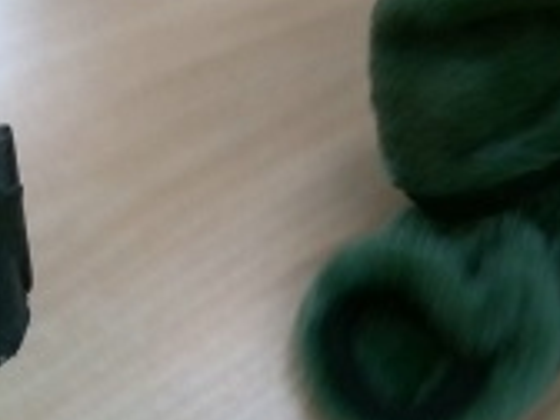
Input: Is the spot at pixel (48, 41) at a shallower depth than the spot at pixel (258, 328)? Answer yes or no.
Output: No
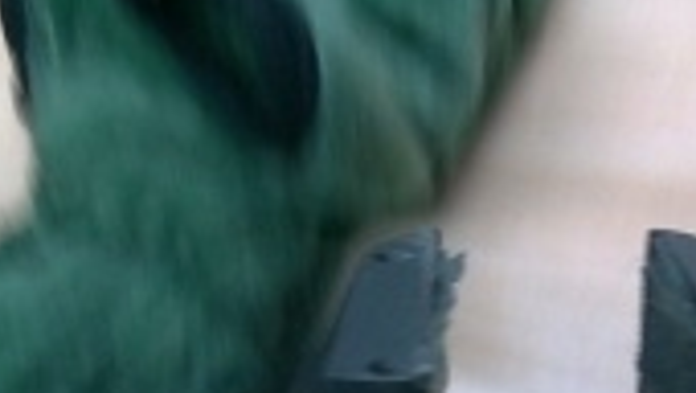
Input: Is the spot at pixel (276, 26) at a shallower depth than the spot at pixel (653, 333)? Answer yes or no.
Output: No
